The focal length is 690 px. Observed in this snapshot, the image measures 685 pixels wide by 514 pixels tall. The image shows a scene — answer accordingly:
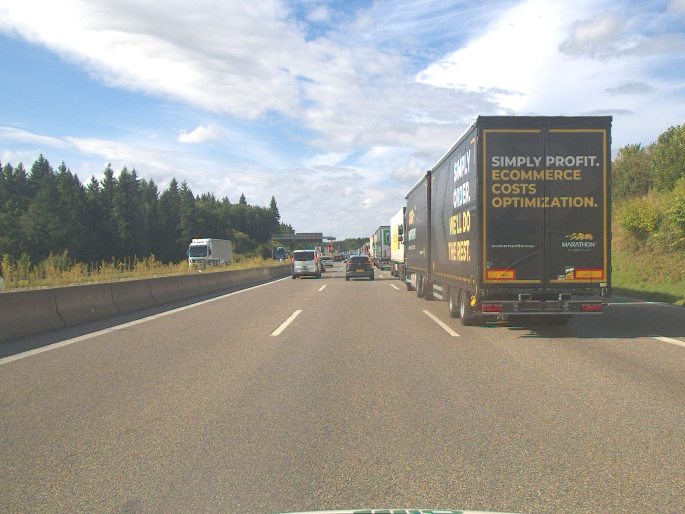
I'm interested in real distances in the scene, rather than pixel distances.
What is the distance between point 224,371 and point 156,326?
21.9 ft

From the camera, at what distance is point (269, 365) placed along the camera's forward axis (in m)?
9.83

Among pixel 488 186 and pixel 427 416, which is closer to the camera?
pixel 427 416

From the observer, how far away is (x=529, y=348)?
11.8m

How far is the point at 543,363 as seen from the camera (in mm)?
9961

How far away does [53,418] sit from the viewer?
265 inches

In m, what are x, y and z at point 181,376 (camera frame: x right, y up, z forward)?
(-2.07, -1.47, 9.03)

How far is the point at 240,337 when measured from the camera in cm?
1329

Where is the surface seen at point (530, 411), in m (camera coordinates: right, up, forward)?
(1.87, -1.46, 6.80)

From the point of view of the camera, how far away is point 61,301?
51.6 ft

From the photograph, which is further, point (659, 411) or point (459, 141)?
point (459, 141)

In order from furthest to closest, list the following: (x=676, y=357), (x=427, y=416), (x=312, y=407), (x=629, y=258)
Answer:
(x=629, y=258)
(x=676, y=357)
(x=312, y=407)
(x=427, y=416)

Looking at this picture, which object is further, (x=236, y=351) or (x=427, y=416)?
(x=236, y=351)

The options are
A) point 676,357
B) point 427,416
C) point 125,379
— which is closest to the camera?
point 427,416

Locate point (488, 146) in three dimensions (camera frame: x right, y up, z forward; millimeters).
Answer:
(2761, 1992, 12931)

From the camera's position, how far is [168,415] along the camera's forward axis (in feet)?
22.4

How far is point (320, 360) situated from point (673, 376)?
4832 millimetres

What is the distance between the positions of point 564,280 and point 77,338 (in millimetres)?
9317

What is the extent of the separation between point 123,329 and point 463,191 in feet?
25.5

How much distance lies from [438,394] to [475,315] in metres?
7.36

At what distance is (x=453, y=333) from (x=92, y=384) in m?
6.96

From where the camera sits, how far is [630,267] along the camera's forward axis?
35.7m

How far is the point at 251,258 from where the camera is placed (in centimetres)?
5327
